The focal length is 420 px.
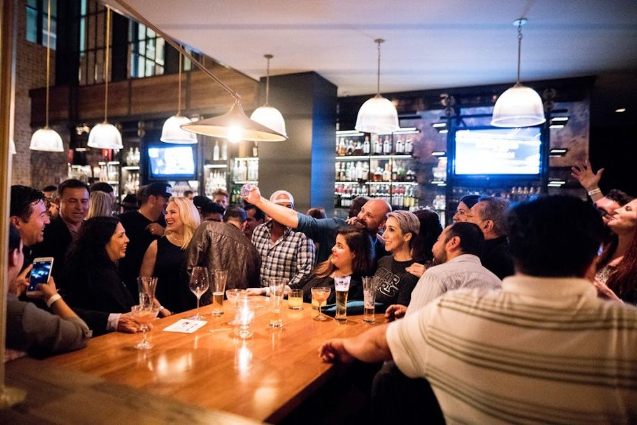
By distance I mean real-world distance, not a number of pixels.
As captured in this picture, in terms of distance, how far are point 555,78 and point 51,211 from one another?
575cm

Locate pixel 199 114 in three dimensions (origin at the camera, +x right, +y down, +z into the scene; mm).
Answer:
(-1877, -1542, 6668)

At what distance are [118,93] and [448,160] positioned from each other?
18.7ft

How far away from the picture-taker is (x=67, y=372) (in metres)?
0.99

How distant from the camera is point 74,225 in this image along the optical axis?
346 cm

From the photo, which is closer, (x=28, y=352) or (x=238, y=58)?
(x=28, y=352)

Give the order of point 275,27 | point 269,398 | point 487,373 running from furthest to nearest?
point 275,27, point 269,398, point 487,373

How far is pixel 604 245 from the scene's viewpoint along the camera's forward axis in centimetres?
309

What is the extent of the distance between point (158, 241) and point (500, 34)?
3442 millimetres

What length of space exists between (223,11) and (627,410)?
12.1ft

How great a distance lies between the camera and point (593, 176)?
4.18 metres

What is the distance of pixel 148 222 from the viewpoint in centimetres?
376

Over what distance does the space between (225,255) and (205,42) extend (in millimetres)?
2540

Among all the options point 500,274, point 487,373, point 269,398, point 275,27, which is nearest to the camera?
point 487,373

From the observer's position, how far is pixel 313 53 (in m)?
4.56

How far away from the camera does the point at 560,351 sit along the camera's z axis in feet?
3.48

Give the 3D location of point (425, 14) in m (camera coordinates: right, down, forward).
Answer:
(0.88, -1.63, 3.48)

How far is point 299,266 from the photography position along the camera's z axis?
351 cm

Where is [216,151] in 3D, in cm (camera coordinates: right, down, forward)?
(-168, -101, 702)

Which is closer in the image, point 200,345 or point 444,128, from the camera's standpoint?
point 200,345

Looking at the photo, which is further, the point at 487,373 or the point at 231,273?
the point at 231,273

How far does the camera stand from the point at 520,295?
1.16 meters

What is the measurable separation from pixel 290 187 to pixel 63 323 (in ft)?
13.0
